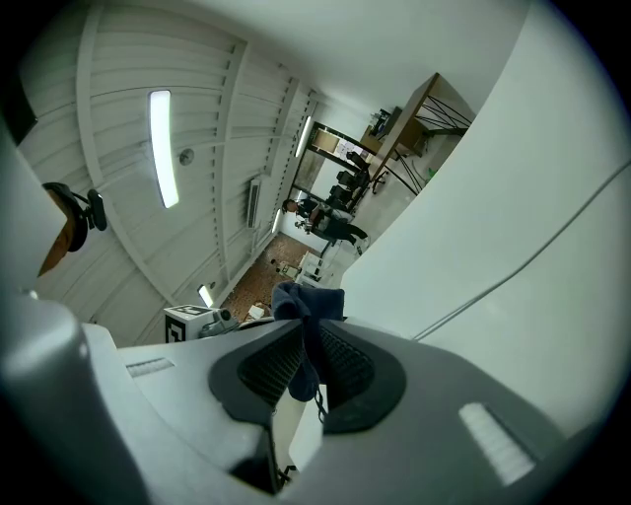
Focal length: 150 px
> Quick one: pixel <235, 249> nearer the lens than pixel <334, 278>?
No.
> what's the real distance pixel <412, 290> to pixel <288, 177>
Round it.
Approx. 5.0 meters.
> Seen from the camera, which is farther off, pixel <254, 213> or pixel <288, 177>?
Pixel <288, 177>.
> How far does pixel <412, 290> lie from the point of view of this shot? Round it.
Approx. 0.2 meters.
